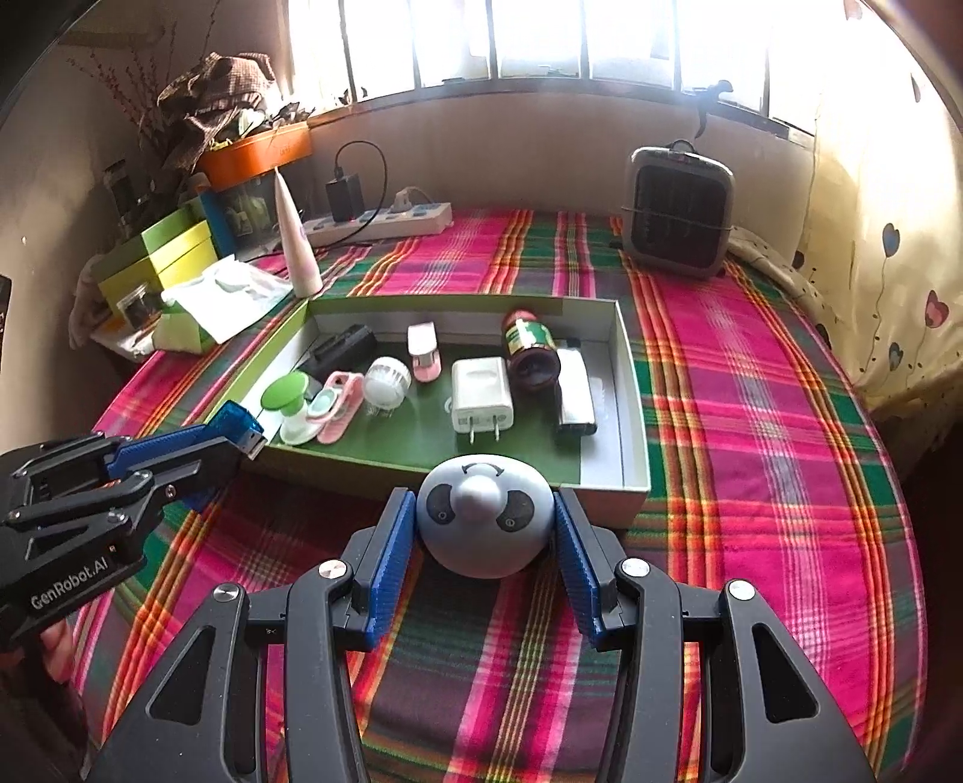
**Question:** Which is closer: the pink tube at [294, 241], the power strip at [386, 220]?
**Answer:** the pink tube

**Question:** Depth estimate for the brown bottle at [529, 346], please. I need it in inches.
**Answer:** 8.0 inches

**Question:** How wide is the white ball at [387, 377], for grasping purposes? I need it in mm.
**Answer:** 28 millimetres

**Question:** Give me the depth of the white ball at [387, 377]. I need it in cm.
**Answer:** 21.0 centimetres

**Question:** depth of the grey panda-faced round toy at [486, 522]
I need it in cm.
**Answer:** 10.6 centimetres

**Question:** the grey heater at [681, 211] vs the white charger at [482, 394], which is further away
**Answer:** the grey heater

